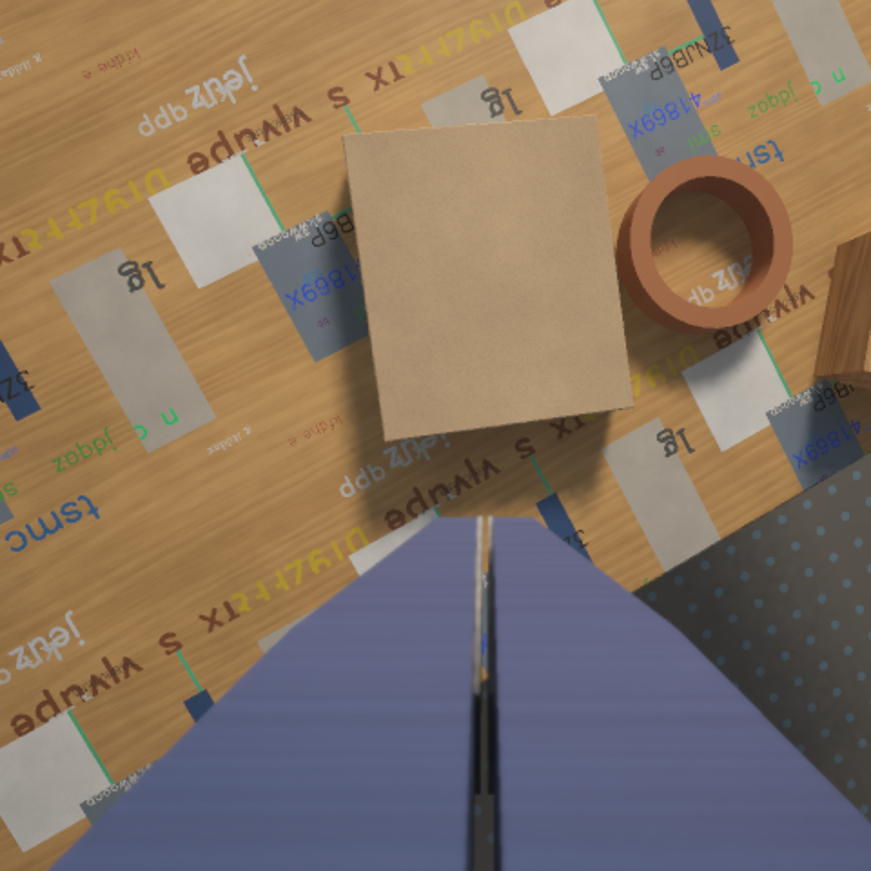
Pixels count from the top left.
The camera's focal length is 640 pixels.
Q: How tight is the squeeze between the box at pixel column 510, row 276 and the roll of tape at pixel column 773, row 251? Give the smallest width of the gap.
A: 0.6 inches.
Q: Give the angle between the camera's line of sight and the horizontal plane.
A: 87 degrees.
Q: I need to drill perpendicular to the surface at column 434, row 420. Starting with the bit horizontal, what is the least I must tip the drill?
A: 90 degrees.
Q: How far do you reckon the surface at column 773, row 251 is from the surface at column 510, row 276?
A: 6.3 inches.
